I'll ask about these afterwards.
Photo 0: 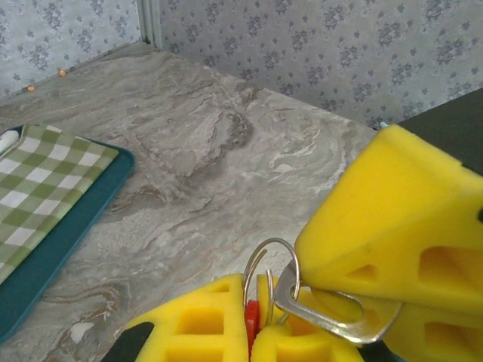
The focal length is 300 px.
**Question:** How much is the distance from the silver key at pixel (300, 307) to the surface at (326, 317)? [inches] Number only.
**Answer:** 0.2

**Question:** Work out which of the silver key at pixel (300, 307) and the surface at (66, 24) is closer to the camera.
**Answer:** silver key at pixel (300, 307)

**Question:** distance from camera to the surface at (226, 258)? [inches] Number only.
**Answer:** 15.1

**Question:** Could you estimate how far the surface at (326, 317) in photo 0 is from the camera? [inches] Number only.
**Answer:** 2.5

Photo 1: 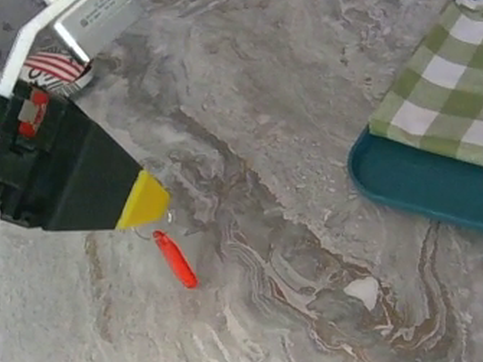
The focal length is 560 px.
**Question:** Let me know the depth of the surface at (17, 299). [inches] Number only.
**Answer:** 16.0

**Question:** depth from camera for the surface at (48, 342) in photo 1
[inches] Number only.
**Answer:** 14.6

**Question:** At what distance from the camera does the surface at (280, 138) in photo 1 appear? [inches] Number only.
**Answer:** 16.9

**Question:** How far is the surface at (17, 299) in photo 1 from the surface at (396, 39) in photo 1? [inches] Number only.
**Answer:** 13.9

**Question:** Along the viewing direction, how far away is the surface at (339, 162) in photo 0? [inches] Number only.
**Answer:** 21.4

